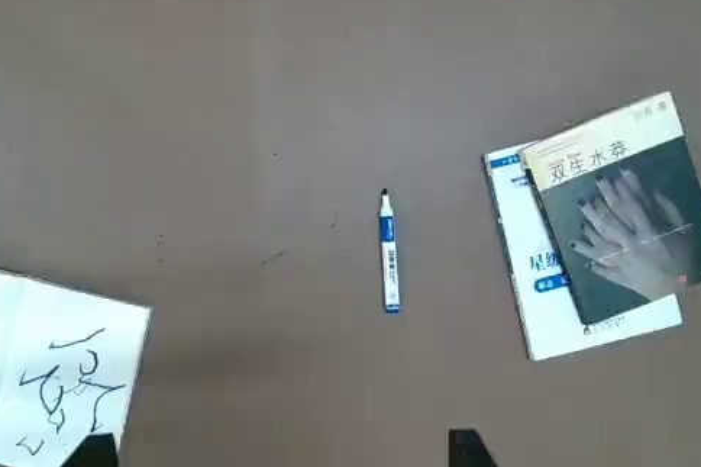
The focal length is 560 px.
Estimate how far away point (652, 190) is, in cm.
59.6
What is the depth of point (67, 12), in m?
0.607
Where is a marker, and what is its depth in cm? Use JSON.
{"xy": [390, 253], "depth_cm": 61.7}
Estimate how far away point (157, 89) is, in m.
0.613
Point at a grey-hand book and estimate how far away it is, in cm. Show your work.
Position in the image: (630, 228)
Edges: (594, 120), (658, 297)
Apparent size = √((658 − 594)² + (297 − 120)²) = 188 px
True size ≈ 20.8 cm
Distance = focal length × true size / apparent size = 560 × 20.8 / 188 = 62.0 cm
